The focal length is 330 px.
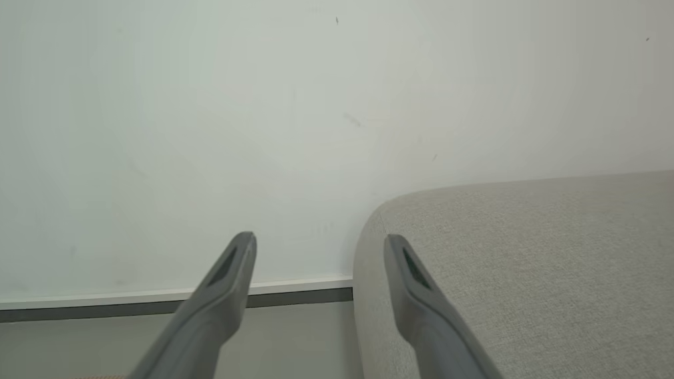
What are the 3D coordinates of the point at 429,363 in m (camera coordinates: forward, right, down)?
(0.069, 0.020, 0.038)

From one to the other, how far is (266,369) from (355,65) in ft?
1.974

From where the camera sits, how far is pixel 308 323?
0.727 metres

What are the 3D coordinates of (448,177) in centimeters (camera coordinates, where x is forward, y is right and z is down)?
(68.1, 22.7, -2.4)

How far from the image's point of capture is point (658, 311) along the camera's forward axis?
0.808ft

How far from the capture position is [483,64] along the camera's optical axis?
60.0cm

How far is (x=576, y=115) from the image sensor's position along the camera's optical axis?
64.4 centimetres

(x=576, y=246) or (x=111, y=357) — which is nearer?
(x=576, y=246)

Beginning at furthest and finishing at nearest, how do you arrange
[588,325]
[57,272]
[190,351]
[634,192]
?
[57,272]
[634,192]
[588,325]
[190,351]

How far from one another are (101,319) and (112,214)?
0.309 metres

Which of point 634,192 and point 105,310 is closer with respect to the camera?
point 634,192

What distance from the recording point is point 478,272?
1.075 feet

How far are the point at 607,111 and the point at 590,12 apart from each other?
0.187 meters

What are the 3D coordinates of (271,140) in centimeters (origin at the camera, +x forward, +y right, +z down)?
(62.8, -12.5, -9.2)

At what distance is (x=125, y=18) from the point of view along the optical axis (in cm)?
53.6

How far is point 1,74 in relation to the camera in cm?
54.9

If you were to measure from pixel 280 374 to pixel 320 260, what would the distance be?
0.255 m

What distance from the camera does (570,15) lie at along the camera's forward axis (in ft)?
1.892

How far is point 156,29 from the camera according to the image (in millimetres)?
547

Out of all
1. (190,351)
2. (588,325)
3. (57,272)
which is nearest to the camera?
(190,351)

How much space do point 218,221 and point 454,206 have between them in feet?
1.572

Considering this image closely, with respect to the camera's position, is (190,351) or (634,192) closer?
(190,351)

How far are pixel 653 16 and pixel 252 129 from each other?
73.6cm
